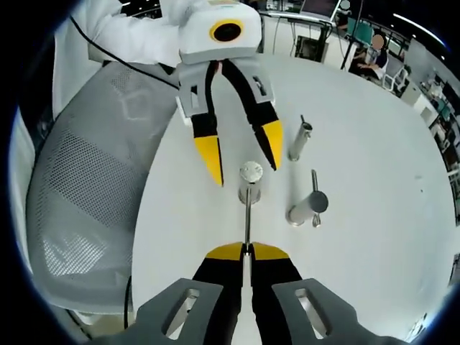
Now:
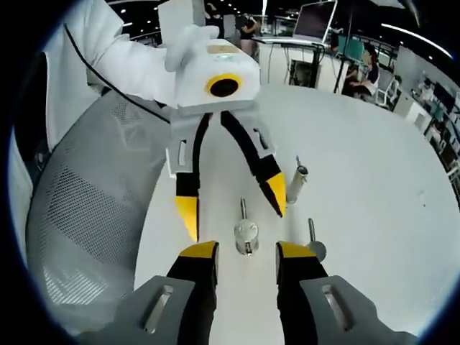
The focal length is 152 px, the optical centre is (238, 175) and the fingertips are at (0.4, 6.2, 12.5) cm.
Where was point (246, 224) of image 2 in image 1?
[252, 165]
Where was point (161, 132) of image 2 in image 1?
[162, 101]
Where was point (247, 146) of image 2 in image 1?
[246, 93]
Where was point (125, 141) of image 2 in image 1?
[126, 111]
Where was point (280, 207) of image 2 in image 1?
[275, 157]
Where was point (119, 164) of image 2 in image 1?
[121, 131]
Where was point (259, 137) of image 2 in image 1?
[259, 86]
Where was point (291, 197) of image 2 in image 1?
[294, 154]
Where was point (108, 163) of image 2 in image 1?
[109, 131]
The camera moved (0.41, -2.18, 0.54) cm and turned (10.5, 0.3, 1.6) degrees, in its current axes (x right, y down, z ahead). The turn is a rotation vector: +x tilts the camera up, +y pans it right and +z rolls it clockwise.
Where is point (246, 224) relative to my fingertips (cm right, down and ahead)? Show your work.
In image 1: (252, 165)
Lens distortion: small
Corrected for the turn = (252, 165) rotated by (-10.5, -0.3, -1.6) degrees = (251, 193)
Parallax in y = 193 - 224 = -31 px
Pixels from centre = 193 - 175 = 18 px
Depth = (focal length * move down - pixels from centre * move ahead) / parallax = (152 * (-2.18) - 18 * 0.54) / (-31) = (-331.36 - 9.72) / (-31) = -341.08 / (-31) = 11.0 cm
Right of the camera = (x - centre x) * depth / focal length = (246 - 238) * 11.0 / 152 = 0.6 cm
Down from the camera = (y - centre y) * depth / focal length = (224 - 175) * 11.0 / 152 = 3.5 cm
From the fingertips = (right, down, depth) - fingertips = (0.6, 3.5, 11.0) - (0.4, 6.2, 12.5) = (0.2, -2.7, -1.5) cm
If I closed now, would that point be between the fingertips? no
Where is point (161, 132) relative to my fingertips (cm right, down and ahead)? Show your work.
In image 1: (162, 101)
Lens distortion: too large to triangulate
Depth by eye: about 27.0 cm
Right of the camera: about -15.7 cm
Down from the camera: about -8.7 cm
From the fingertips = (right, down, depth) - fingertips = (-15.7, -8.7, 27.0) - (0.4, 6.2, 12.5) = (-16.1, -14.9, 14.5) cm
If I closed now, would that point be between the fingertips? no
